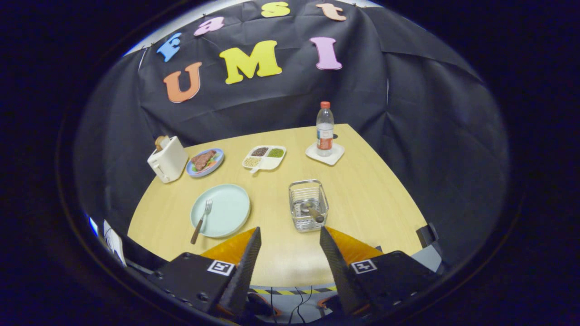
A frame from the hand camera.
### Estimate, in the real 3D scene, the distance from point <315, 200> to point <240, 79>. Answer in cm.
Approximately 88.3 cm.

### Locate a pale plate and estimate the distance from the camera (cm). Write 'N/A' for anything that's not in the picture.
<227, 203>, 40.4 cm

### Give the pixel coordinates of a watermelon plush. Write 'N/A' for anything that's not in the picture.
N/A

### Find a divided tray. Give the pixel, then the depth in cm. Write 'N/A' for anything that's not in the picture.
<264, 157>, 57.6 cm

